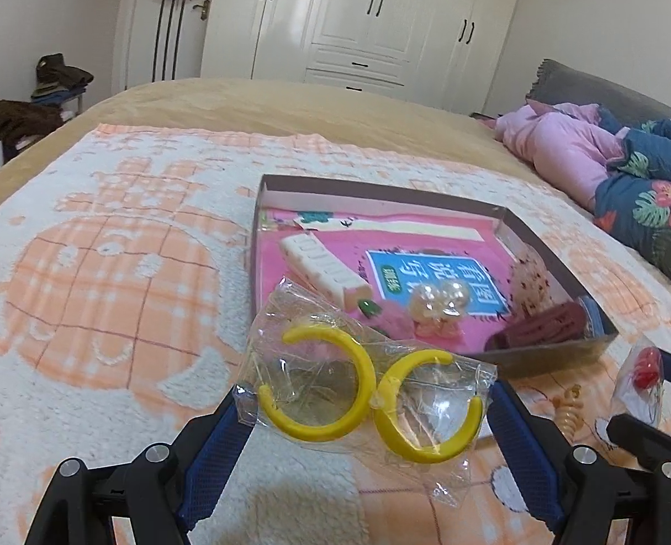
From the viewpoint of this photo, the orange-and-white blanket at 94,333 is 18 centimeters away.
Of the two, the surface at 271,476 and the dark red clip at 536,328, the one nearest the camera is the surface at 271,476.
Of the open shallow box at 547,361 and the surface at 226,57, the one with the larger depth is the surface at 226,57.
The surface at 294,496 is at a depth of 13 centimeters.
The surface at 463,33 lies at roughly 214 centimeters from the camera.
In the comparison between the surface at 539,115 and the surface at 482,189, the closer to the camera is the surface at 482,189.
